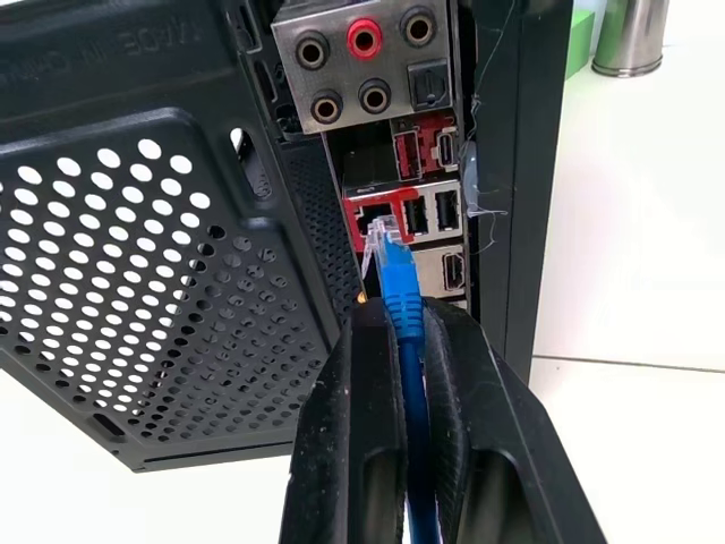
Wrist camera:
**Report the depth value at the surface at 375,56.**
9.6 cm

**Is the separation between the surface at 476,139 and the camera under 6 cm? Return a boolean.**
false

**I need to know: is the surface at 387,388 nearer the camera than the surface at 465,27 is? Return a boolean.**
true

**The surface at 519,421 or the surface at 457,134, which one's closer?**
the surface at 519,421

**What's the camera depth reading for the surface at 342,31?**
9.2 cm

